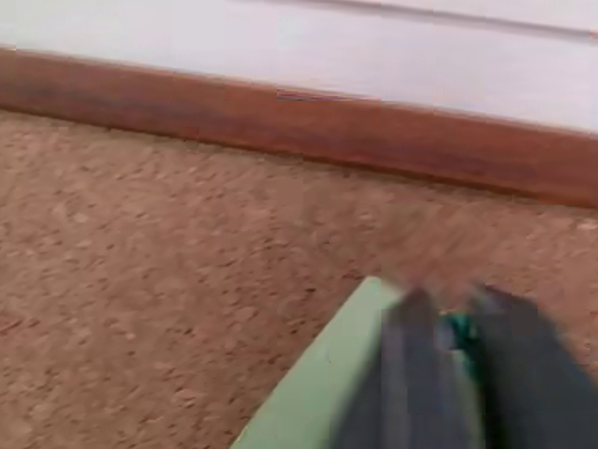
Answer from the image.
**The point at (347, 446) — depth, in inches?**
2.6 in.

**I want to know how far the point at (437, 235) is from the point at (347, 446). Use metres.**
Around 0.064 m.

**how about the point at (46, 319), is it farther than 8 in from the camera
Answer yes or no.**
No.

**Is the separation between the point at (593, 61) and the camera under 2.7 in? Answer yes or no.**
No.

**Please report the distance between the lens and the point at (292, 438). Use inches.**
Around 4.1 in.

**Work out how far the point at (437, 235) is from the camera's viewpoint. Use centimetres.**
It's about 12.3 cm away.

